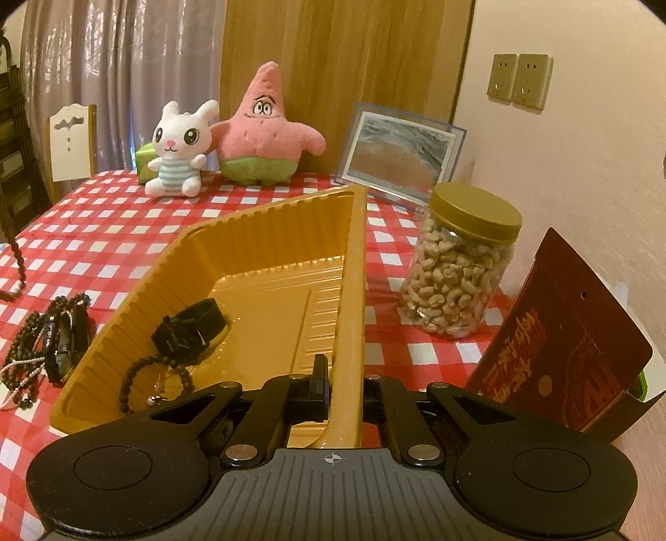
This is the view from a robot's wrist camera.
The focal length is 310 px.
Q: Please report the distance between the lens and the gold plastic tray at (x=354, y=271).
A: 15.5cm
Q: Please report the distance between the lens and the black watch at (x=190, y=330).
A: 21.2cm
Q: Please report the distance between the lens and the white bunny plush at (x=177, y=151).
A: 44.8cm
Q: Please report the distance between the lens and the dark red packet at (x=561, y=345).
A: 12.6cm
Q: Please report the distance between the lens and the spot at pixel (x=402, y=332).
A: 30.6cm
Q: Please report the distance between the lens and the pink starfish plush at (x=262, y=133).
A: 48.3cm
